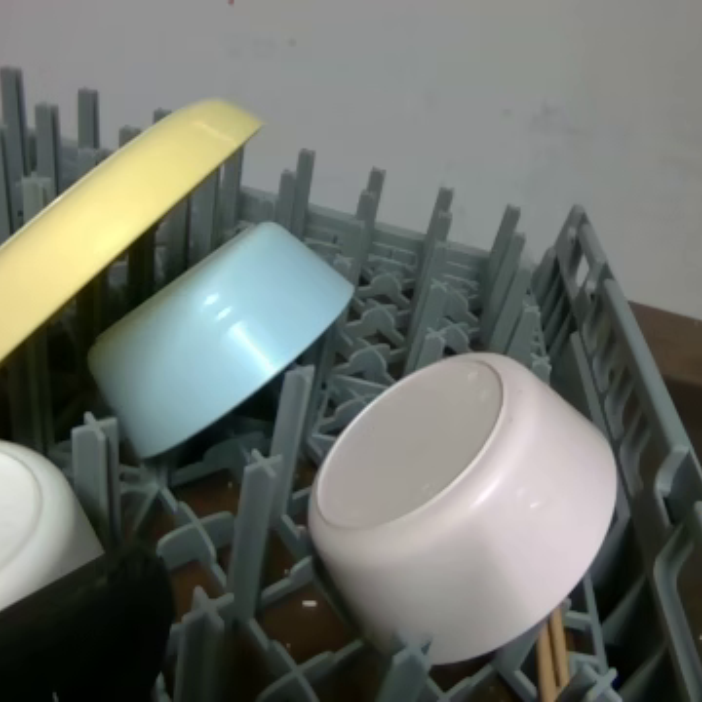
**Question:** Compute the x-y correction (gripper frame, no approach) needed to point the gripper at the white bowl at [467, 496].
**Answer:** Shift 0.8 cm to the right and 5.1 cm down.

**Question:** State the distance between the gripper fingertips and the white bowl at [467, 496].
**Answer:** 9.7 cm from the fingertips.

